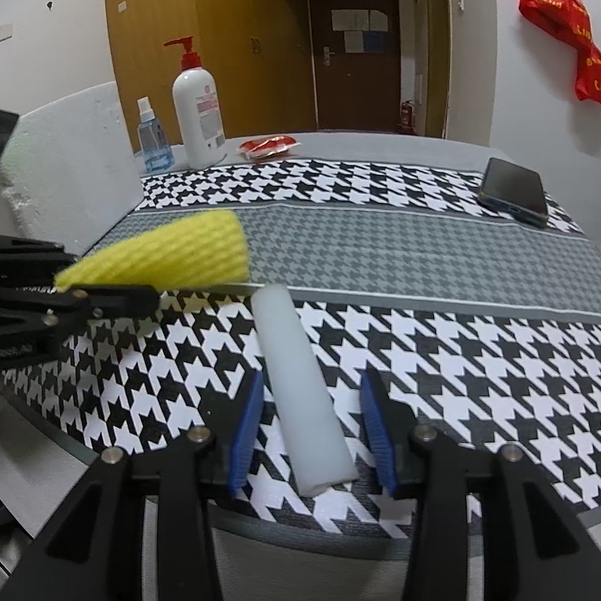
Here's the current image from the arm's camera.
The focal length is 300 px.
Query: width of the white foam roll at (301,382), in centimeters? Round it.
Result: Looks like 2 centimeters.
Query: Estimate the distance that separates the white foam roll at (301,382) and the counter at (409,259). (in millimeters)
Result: Close to 117 millimeters.
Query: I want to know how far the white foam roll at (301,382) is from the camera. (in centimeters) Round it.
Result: It's roughly 12 centimeters from the lens.
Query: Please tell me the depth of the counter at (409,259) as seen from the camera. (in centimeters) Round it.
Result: It's about 19 centimeters away.
